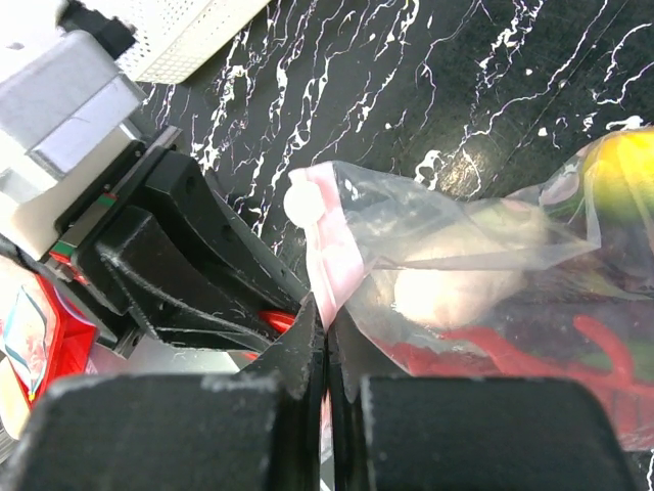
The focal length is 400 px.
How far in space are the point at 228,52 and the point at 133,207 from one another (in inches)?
17.27

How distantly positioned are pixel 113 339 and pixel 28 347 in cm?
75.6

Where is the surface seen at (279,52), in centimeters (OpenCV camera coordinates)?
(-6.0, -22.9, 46.2)

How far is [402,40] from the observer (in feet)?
1.22

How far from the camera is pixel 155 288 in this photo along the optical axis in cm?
15.6

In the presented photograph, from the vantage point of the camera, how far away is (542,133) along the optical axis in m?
0.31

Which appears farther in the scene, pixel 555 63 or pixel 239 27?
pixel 239 27

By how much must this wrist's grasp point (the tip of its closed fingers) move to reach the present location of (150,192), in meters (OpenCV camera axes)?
(-0.069, -0.042, 0.008)

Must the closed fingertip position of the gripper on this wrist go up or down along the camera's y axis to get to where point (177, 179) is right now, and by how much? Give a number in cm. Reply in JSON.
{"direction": "up", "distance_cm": 4.7}

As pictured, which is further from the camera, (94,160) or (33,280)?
(33,280)

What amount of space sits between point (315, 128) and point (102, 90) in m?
0.34

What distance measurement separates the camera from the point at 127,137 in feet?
0.52

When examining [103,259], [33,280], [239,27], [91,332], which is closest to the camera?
[103,259]

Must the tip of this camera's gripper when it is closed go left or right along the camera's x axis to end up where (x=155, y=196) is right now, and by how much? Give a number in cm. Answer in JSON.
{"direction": "left", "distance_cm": 6.8}

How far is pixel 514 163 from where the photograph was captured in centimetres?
31.9

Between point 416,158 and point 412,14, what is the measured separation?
13.0cm

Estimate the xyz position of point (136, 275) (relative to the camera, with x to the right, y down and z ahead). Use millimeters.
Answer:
(-72, 10, 148)

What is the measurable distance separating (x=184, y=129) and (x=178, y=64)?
0.09m

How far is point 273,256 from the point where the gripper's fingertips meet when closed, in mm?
345

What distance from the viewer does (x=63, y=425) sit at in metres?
0.03

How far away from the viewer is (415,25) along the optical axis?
36.1cm

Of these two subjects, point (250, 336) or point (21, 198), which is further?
point (250, 336)

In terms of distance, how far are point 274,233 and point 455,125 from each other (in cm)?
24.0

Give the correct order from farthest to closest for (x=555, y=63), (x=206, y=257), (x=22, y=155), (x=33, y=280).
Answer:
(x=33, y=280) > (x=555, y=63) > (x=206, y=257) > (x=22, y=155)

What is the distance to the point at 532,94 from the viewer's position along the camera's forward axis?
30.8 centimetres

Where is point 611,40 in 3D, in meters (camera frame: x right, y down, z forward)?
(0.196, -0.146, 0.277)

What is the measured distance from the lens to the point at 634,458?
283 millimetres
